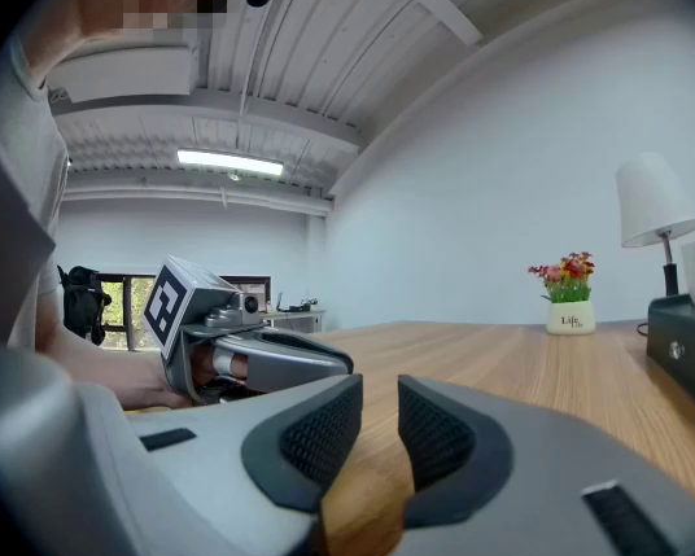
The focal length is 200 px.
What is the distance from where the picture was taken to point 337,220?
2.807m

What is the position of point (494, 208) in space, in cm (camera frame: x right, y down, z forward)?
(87.6, -43.2, 94.1)

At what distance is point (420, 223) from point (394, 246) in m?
0.348

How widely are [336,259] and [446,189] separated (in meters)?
1.829

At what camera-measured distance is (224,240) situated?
287.1 cm

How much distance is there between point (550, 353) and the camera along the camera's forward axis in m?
0.220

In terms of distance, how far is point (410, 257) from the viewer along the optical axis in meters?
1.569

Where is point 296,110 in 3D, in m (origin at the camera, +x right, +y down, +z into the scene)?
(-0.614, -1.818, 1.754)

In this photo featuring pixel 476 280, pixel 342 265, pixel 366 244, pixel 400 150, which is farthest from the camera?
pixel 342 265

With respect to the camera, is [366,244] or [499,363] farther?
[366,244]

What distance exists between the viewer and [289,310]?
2.390 m

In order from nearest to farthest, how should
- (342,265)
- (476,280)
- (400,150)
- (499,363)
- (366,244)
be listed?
(499,363), (476,280), (400,150), (366,244), (342,265)

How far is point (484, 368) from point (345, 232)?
2477mm

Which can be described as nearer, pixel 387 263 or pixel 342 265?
pixel 387 263

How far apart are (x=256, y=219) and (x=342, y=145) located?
6.140 feet

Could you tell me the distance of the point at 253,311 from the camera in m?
0.196

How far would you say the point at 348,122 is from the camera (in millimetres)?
2032

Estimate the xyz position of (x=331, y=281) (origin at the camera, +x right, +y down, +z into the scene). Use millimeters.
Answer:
(-243, 58, 2919)

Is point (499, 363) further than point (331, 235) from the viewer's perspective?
No

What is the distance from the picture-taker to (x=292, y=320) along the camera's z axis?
2.956 m

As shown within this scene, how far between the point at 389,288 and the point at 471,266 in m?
0.824

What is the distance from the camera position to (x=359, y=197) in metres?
2.301

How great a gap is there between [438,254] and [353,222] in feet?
4.429
